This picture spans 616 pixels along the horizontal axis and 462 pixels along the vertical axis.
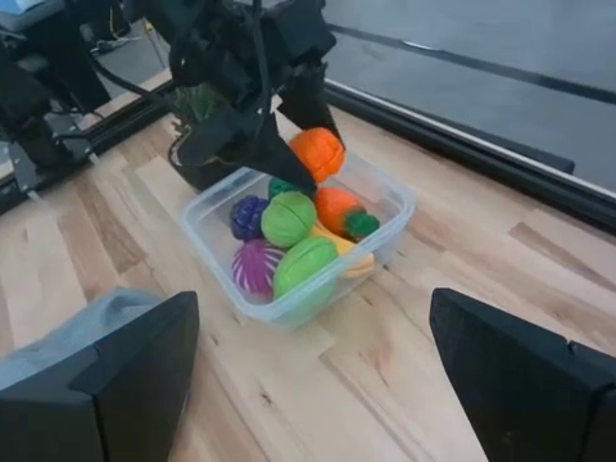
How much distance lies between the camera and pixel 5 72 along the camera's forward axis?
20.16 inches

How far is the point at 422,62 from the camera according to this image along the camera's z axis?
2.334 metres

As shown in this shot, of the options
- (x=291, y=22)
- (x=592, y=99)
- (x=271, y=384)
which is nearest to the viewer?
(x=291, y=22)

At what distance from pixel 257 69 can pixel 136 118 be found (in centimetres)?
44.3

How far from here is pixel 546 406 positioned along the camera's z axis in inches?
2.74

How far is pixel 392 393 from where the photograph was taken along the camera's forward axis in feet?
1.019

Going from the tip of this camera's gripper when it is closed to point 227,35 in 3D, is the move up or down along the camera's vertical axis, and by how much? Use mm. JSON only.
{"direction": "up", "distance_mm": 166}

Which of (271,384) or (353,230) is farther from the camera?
(353,230)

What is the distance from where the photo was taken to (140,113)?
69.0cm

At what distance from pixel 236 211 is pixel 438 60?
2.239 meters

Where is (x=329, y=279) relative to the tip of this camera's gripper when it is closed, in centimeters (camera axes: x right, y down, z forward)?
(1.3, 1.6, 20.1)

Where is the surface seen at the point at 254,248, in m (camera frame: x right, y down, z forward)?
(-0.049, 0.016, 0.379)

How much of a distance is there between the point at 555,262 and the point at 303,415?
237mm

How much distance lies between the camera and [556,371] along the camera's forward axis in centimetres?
6.7

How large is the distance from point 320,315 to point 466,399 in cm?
27.9

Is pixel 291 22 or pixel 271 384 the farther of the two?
pixel 271 384

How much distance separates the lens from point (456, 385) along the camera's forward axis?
9.6cm

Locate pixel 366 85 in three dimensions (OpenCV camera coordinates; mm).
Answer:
(316, -802, 2329)

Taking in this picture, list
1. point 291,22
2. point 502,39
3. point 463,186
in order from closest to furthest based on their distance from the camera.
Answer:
point 291,22 → point 463,186 → point 502,39

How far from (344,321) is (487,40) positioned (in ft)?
8.012

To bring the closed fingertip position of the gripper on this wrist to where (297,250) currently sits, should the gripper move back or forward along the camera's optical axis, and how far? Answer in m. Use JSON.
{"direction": "forward", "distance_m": 0.236}

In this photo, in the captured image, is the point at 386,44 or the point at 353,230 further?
the point at 386,44

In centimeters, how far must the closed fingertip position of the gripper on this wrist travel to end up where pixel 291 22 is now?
24.4

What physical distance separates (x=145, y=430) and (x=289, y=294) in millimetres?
237

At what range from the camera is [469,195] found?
1.384ft

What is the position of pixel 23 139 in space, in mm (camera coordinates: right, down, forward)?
(-424, -137, 587)

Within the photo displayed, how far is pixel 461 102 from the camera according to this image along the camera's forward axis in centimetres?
201.6
